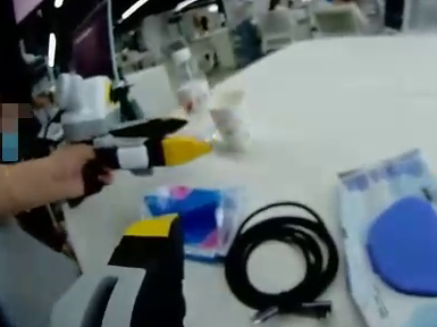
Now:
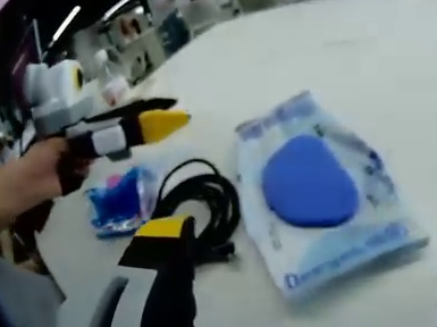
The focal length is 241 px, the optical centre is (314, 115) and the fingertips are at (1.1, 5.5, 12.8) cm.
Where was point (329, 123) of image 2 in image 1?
out of view
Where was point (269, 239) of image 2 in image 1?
[376, 305]
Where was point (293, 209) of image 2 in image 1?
[399, 275]
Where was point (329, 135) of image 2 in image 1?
out of view
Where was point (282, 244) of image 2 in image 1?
[388, 312]
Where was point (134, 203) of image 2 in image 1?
[208, 230]
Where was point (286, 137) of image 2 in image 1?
[395, 196]
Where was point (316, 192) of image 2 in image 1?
[425, 261]
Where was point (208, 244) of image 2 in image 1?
[299, 298]
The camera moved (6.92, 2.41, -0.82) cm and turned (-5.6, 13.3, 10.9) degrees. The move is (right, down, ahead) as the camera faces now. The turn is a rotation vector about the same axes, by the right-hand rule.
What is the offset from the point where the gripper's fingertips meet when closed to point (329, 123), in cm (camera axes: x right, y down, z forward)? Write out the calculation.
Same point in image 1: out of view, so can't triangulate
Depth ≈ 26.1 cm
Right of the camera = (x - centre x) × depth / focal length = (329 - 314) × 26.1 / 241 = 1.6 cm
Down from the camera = (y - centre y) × depth / focal length = (123 - 115) × 26.1 / 241 = 0.9 cm
Offset = (right, down, depth) - fingertips = (1.6, 0.9, 26.1) - (1.1, 5.5, 12.8) = (0.5, -4.6, 13.3) cm
Would closing now pinch that exact spot? no
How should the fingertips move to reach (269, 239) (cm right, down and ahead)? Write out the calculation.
Same point in image 1: (376, 305)
Lens distortion: too large to triangulate
Depth ≈ 16.3 cm
Right of the camera ≈ -3.4 cm
Down from the camera ≈ 9.3 cm
Offset = (right, down, depth) - fingertips = (-3.4, 9.3, 16.3) - (1.1, 5.5, 12.8) = (-4.5, 3.8, 3.5) cm
Would closing now pinch that exact spot? no
